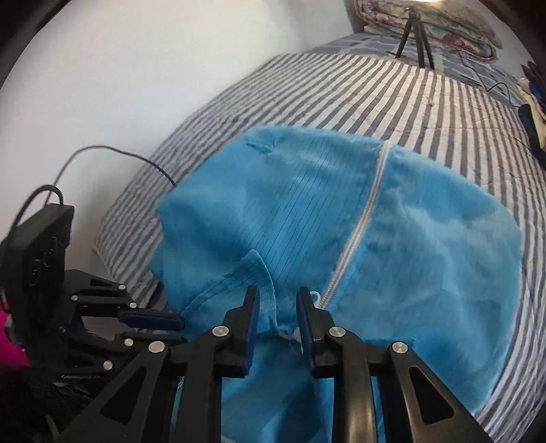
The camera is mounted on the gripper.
how far past the spot at pixel (417, 386) is the spot at pixel (229, 286), depth-wise
Use inches. 3.5
how far past the spot at pixel (374, 292) is the spot at pixel (168, 88), depth-wise
Use inches. 9.3
how far past the spot at pixel (104, 307) is the spot at pixel (292, 104), depth-wise
Use inches. 7.8
